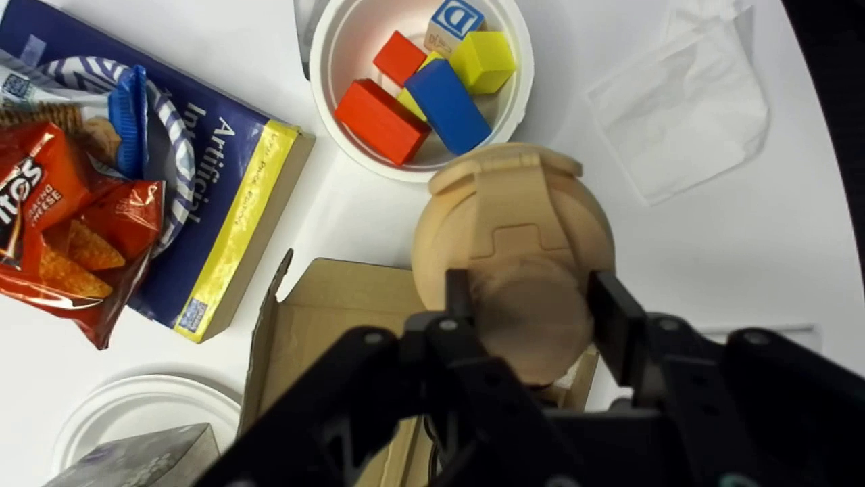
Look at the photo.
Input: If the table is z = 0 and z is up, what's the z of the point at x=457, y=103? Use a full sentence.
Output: The point at x=457, y=103 is 60 millimetres above the table.
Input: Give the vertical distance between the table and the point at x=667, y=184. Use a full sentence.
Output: Relative to the table, the height of the point at x=667, y=184 is 0 millimetres.
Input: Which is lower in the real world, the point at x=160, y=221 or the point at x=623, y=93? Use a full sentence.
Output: Of the point at x=160, y=221 and the point at x=623, y=93, the point at x=623, y=93 is lower.
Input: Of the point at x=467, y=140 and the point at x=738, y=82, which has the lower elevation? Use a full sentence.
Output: The one that's lower is the point at x=738, y=82.
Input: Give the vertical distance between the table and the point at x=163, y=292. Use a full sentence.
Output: The point at x=163, y=292 is 46 millimetres above the table.
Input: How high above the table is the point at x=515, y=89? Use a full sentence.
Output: Relative to the table, the height of the point at x=515, y=89 is 44 millimetres.
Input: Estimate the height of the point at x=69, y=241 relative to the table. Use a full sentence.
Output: The point at x=69, y=241 is 126 millimetres above the table.
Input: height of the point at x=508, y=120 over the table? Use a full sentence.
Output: Relative to the table, the height of the point at x=508, y=120 is 48 millimetres.
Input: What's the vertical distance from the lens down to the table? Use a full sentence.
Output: The camera is 406 millimetres above the table.
